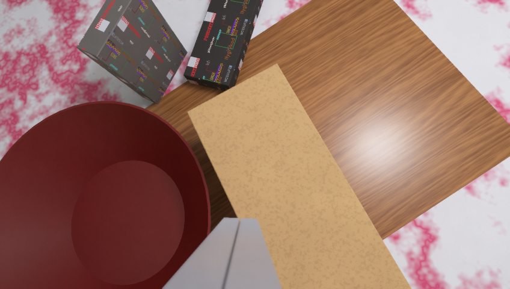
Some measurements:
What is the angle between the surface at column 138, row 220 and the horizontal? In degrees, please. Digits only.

0

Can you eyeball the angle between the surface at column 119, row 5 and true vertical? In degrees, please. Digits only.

90

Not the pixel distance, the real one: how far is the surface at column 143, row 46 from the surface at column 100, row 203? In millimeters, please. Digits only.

202

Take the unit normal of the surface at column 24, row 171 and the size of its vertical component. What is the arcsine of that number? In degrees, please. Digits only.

34

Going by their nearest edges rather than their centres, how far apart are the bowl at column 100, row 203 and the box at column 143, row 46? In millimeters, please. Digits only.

25

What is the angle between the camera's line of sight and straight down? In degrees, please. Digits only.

15

